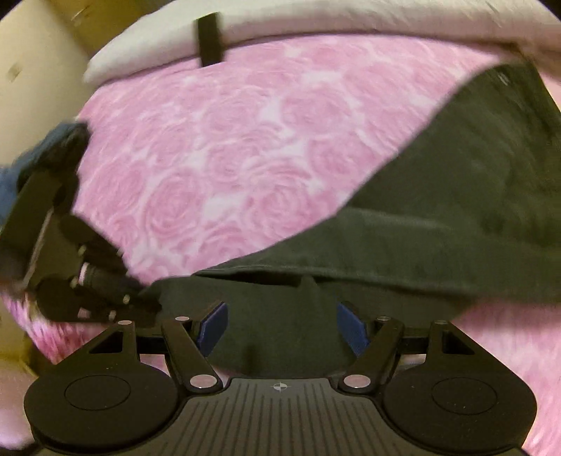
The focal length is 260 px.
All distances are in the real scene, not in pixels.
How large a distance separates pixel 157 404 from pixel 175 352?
0.025m

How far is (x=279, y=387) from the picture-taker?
0.180 ft

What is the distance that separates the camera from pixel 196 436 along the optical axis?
1.53 inches

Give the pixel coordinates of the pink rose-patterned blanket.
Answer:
(217, 146)

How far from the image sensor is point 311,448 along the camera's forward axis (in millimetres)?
38

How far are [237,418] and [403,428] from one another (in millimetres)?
35

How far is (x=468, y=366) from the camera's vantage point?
51mm

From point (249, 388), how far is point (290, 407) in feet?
0.037

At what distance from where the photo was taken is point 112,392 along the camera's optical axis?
46mm

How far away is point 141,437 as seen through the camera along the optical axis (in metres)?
0.036

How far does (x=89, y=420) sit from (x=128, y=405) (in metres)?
0.011

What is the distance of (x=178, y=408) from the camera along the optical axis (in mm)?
46

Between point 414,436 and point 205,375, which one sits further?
point 205,375

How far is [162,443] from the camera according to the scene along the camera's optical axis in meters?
0.036

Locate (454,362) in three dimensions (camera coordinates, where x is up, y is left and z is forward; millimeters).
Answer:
(-33, -53, 55)

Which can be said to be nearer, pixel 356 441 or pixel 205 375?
pixel 356 441

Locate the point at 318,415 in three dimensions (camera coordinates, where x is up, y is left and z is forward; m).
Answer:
(-0.036, -0.010, 0.046)
